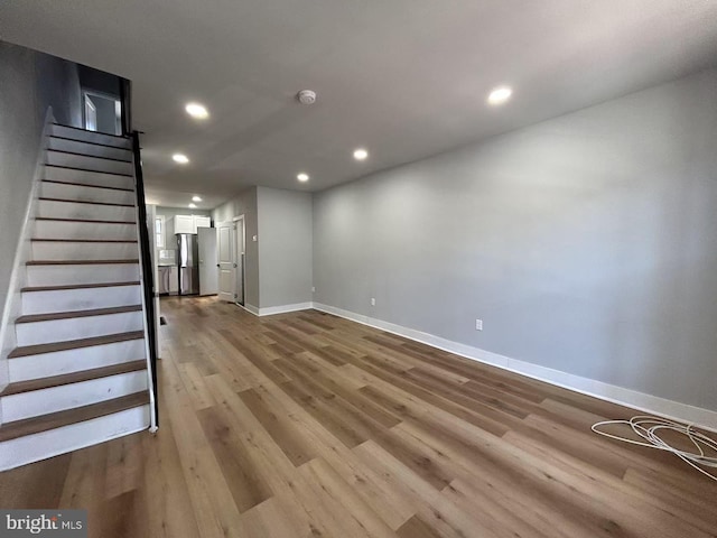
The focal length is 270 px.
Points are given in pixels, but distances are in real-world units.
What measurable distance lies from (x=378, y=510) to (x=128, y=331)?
2484 millimetres

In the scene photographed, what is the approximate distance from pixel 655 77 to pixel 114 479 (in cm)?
452

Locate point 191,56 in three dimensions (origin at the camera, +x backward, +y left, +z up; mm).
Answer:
(-1788, 1123, 1423)

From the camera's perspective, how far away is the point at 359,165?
4133mm

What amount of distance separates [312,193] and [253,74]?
13.4 ft

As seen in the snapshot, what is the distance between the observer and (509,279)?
117 inches

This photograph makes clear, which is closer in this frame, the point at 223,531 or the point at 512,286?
the point at 223,531

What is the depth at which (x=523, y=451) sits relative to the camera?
1.78 m

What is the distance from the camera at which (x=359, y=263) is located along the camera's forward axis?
498 cm

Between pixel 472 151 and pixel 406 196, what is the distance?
43.7 inches

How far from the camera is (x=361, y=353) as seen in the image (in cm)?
345

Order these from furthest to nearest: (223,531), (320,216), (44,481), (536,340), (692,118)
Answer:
1. (320,216)
2. (536,340)
3. (692,118)
4. (44,481)
5. (223,531)

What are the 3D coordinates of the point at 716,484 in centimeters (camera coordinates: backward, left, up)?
(-152, -204, -123)

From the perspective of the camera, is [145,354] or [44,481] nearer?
[44,481]

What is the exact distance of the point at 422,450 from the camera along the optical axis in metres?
1.78

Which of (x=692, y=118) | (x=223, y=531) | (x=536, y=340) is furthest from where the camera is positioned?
(x=536, y=340)

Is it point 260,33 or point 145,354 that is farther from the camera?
point 145,354

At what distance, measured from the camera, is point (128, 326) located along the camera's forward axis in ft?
7.84

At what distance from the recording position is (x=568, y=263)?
257cm

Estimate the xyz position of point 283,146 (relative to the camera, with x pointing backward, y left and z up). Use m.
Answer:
(-3.33, 0.93, 1.53)

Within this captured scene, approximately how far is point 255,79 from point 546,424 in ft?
11.3

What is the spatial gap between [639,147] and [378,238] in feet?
10.3

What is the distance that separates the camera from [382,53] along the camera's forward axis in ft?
5.74
